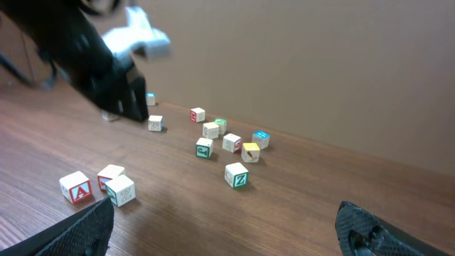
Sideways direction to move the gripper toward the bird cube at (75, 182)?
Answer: left
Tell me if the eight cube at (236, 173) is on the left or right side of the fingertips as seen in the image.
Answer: right
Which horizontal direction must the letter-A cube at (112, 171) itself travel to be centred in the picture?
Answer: right
